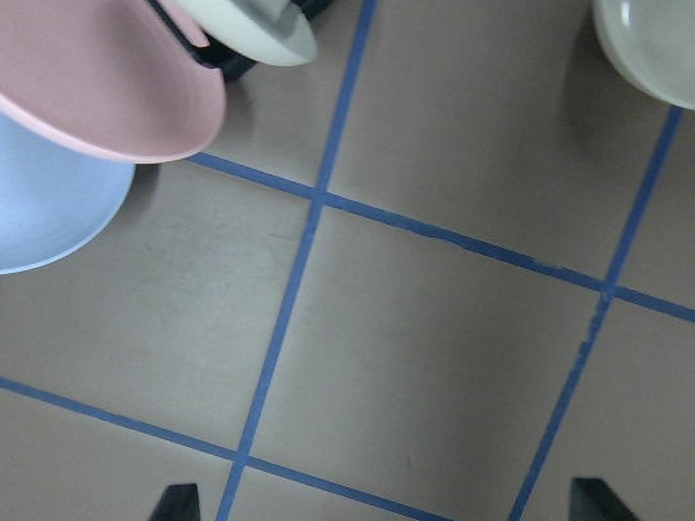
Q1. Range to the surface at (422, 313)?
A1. 48.1 cm

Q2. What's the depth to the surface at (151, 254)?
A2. 48.0 cm

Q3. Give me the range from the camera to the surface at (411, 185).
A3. 46.2 cm

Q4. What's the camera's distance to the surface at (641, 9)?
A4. 43.2 cm

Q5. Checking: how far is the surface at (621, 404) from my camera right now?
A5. 49.0 cm

